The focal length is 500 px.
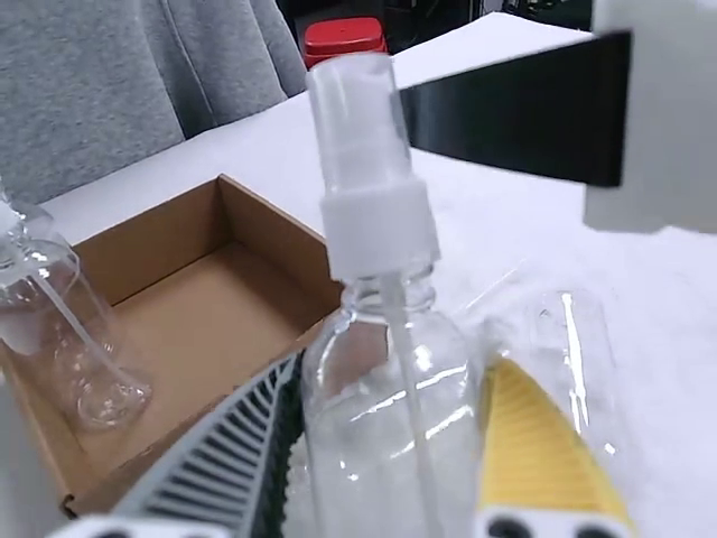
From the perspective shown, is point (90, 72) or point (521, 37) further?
point (521, 37)

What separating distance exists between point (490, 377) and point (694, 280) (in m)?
0.242

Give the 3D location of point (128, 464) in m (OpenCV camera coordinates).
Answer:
(-0.086, 0.072, 0.188)

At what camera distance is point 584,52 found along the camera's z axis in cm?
8.0

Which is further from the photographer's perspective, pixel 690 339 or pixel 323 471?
pixel 690 339

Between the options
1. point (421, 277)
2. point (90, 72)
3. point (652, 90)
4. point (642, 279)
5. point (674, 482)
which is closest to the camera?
point (652, 90)

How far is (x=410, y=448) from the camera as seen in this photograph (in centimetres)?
10.2

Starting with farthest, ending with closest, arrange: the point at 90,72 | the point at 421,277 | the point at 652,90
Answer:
the point at 90,72 > the point at 421,277 > the point at 652,90

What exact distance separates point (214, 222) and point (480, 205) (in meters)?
0.193

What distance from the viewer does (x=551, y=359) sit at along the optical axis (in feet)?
0.862

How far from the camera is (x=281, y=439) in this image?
10.0 cm

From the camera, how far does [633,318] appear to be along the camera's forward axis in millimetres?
277

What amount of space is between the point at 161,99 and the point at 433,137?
0.426m

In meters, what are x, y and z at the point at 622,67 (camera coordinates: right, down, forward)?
(0.039, -0.030, 0.075)

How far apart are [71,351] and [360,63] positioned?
0.711ft

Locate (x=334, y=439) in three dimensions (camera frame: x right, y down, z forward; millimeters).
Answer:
(-5, 35, 104)

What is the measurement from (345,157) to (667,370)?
23.0 centimetres

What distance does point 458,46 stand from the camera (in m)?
0.636

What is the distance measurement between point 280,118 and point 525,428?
19.91 inches

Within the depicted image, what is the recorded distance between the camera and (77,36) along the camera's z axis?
1.359 ft

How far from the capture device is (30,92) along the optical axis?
16.18 inches

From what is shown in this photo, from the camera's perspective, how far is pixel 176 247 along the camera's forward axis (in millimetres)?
346

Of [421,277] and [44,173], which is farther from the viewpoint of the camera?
[44,173]
